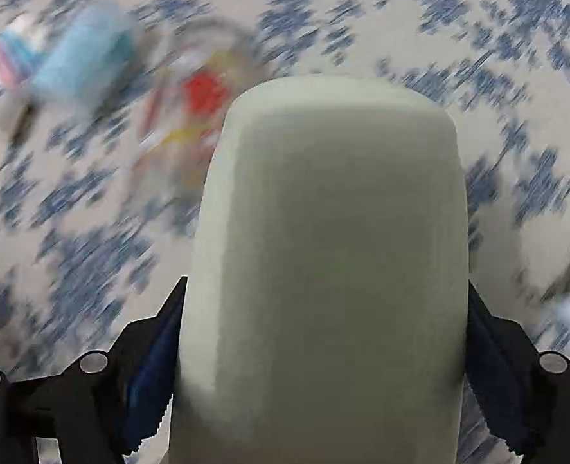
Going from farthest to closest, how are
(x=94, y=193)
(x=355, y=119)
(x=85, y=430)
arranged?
(x=94, y=193), (x=355, y=119), (x=85, y=430)

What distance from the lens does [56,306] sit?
23.2 centimetres

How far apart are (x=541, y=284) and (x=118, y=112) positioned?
0.29 m

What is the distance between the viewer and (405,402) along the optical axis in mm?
77

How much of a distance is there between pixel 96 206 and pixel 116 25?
4.62 inches

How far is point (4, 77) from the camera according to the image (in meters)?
0.22

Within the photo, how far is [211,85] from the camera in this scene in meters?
0.18

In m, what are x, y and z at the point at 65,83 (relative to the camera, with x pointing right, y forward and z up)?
(-0.138, 0.205, 0.085)

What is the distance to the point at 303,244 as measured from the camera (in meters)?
0.08

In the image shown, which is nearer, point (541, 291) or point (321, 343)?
point (321, 343)

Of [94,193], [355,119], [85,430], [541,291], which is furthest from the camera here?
[94,193]

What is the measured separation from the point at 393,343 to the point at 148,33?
0.911 ft

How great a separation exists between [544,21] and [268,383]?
29.2 centimetres

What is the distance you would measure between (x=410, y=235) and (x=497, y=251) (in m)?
0.15

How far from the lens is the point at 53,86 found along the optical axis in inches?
7.92

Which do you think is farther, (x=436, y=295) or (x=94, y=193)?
(x=94, y=193)

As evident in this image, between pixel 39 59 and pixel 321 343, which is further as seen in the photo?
pixel 39 59

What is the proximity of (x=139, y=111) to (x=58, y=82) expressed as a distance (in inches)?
2.40

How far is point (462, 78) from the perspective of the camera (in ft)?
0.70

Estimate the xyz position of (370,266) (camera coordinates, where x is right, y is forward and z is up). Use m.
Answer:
(0.017, 0.079, -0.007)

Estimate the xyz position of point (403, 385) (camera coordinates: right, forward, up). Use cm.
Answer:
(2.4, 7.6, -3.3)

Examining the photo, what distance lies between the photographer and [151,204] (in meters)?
0.23

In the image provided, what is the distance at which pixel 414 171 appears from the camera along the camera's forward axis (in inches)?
3.16
